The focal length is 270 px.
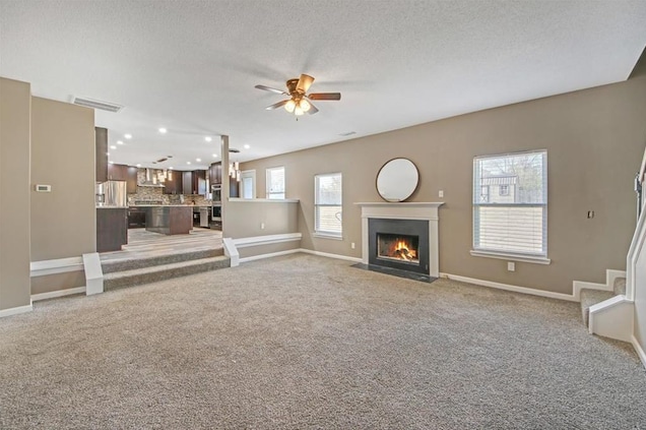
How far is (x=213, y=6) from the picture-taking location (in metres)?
1.99

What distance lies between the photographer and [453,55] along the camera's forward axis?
8.56 ft

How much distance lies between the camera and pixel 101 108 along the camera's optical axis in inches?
157

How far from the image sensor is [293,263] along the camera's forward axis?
18.5 ft

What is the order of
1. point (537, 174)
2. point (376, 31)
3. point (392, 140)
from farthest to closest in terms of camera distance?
point (392, 140) > point (537, 174) > point (376, 31)

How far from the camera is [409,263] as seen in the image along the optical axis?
16.3 feet

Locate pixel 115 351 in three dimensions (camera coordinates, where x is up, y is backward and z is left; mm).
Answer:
(-1139, -2280, 1737)

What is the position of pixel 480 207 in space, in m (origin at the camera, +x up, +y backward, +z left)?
(0.11, -4.19, -2.44)

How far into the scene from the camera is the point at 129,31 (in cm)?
226

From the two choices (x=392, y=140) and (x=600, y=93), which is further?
(x=392, y=140)

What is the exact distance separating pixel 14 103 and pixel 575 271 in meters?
6.96

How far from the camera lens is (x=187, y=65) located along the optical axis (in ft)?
9.23

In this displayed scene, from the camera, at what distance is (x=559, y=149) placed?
11.5ft

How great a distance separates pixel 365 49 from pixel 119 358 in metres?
3.37

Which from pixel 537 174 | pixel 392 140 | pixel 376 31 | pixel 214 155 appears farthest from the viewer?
pixel 214 155

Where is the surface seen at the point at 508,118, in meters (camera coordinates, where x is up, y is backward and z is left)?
(1.38, -3.88, -2.65)

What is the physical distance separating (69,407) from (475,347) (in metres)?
2.95

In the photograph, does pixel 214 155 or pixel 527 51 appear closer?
pixel 527 51

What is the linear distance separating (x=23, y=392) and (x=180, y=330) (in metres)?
1.04

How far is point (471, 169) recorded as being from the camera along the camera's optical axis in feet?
13.9

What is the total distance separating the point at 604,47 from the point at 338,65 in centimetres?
242

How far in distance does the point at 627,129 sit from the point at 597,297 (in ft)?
6.37
